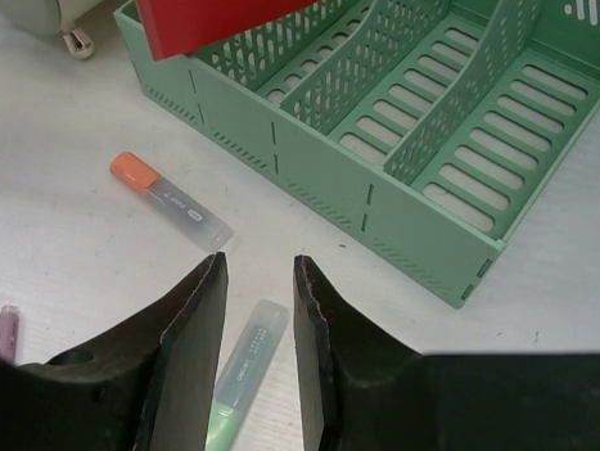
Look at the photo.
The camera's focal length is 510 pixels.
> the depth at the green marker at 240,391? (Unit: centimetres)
Approximately 31.1 centimetres
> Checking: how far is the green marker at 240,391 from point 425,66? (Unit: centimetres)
Approximately 32.5 centimetres
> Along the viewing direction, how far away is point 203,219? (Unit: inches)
Approximately 14.7 inches
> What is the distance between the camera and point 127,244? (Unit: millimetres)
Approximately 375 millimetres
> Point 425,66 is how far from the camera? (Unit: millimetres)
Approximately 458 millimetres
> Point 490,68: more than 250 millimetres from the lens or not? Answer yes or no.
Yes
